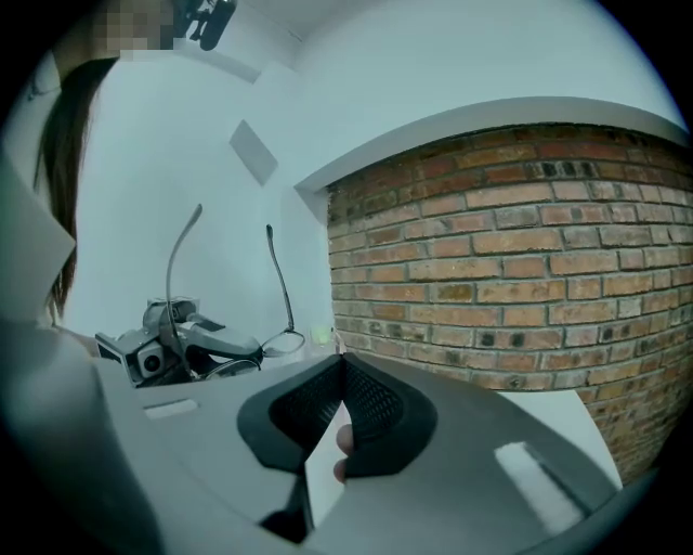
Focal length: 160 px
| distance camera to the brick wall near (497, 271) (inches) | 12.3 |
| pixel (272, 245) z-depth (inches) | 20.9 |
| pixel (440, 189) distance from viewpoint (inches) | 15.2 |
| Distance (pixel (447, 227), the brick wall near (497, 271)) (inches) | 6.7 |
| distance camera to pixel (416, 179) (inches) | 16.7 |
| pixel (434, 178) distance from viewpoint (inches) | 15.4 |
| measured depth of pixel (399, 177) (inches) | 17.9 |
